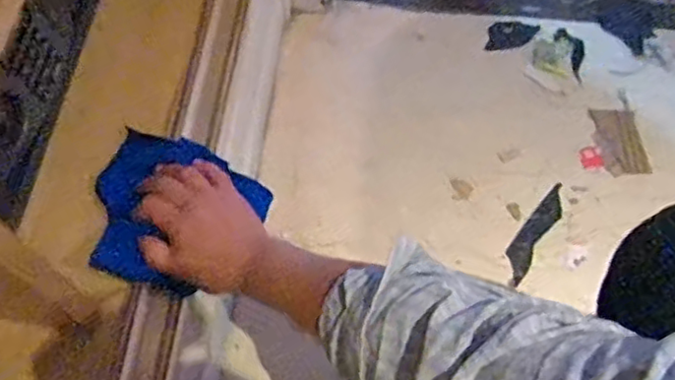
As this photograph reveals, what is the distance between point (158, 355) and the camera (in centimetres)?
55.5

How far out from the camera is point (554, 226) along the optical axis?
762 mm

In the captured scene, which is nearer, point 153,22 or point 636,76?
point 153,22

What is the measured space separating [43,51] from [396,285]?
0.400 m

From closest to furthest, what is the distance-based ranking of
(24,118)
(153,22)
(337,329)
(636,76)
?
(337,329) → (24,118) → (153,22) → (636,76)

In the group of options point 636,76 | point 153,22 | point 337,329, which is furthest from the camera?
point 636,76

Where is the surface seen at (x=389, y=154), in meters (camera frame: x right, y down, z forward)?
(0.065, -0.046, 0.800)

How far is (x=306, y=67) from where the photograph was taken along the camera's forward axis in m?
0.836

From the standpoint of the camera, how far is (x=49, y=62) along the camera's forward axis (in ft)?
1.931

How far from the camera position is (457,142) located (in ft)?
2.656

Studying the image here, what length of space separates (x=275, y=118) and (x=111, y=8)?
235 mm

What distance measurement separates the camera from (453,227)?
75.6cm

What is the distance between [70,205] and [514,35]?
60.5 cm

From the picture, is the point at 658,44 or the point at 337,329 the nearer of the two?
the point at 337,329

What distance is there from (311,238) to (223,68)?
8.70 inches

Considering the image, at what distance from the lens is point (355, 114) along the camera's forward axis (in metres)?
0.818

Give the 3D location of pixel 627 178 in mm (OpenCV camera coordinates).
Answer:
(352, -14, 779)

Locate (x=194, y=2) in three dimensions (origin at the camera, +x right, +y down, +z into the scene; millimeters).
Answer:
(-178, -233, 771)

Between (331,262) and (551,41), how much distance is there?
53.5 centimetres

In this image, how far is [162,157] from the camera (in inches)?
24.38

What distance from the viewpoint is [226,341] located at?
68.3 cm

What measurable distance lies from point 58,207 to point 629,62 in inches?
28.83

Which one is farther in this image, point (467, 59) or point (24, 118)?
point (467, 59)
